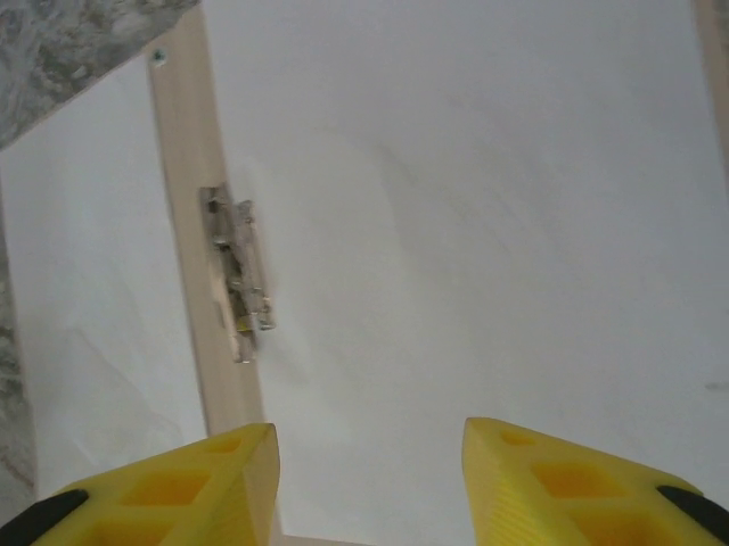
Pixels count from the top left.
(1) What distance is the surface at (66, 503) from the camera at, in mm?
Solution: 61
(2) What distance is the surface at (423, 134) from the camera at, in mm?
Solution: 196
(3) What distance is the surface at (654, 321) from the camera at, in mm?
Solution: 157
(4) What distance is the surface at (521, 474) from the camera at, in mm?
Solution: 67
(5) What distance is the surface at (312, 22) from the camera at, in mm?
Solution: 222
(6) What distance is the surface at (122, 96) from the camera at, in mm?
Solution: 295
